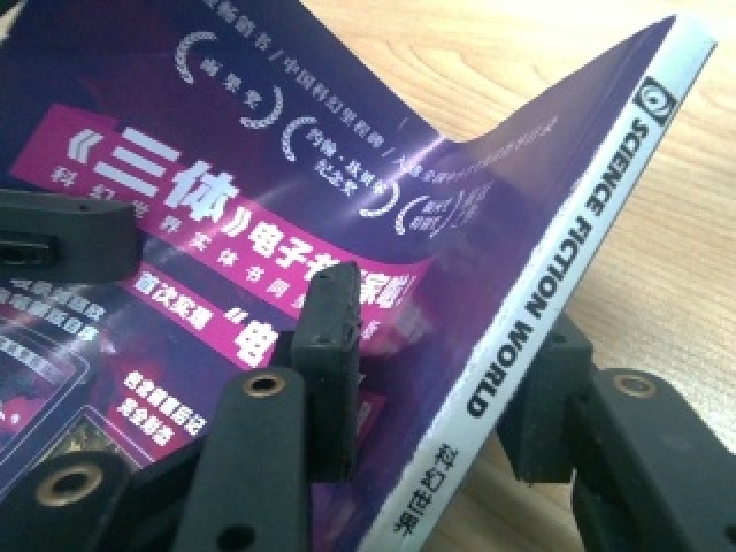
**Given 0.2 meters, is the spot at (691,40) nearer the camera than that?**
yes

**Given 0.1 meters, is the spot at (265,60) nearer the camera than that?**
no

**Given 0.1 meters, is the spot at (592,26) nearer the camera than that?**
no

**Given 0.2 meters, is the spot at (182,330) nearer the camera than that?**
yes

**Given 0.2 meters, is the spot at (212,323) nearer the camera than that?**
yes

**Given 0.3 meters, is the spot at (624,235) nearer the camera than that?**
yes

